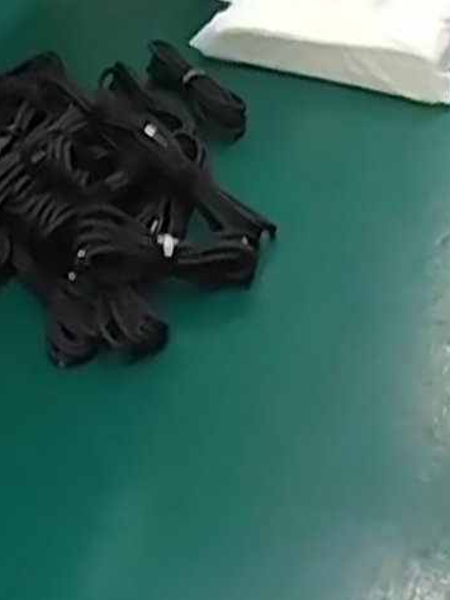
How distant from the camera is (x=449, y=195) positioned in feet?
1.96

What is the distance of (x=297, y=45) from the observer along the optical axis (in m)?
0.67

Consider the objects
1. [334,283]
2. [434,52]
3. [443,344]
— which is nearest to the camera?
[443,344]

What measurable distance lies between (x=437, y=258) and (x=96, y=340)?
20.9 cm

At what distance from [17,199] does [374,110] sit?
268 mm

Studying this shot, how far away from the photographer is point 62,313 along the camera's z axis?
20.92 inches

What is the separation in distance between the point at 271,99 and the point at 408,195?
0.13 metres

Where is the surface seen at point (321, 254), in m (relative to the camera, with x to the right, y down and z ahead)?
(0.061, -0.029, 0.571)

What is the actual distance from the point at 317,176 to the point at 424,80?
0.367ft

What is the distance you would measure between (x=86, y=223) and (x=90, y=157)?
0.214 feet

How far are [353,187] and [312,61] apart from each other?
12.9 cm

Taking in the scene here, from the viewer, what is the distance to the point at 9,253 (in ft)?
1.86

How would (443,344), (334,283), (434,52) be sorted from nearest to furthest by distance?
(443,344)
(334,283)
(434,52)

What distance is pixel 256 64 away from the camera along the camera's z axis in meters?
0.69

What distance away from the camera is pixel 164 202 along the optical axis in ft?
1.95

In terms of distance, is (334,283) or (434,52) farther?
(434,52)

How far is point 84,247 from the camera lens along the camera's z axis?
0.52 m

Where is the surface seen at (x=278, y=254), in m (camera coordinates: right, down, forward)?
(0.034, -0.029, 0.572)

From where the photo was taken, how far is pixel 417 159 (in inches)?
24.26

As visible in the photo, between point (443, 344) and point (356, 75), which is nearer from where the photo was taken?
point (443, 344)

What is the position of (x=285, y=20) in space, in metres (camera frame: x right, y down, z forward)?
(0.046, -0.209, 0.679)

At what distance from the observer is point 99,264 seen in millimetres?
526
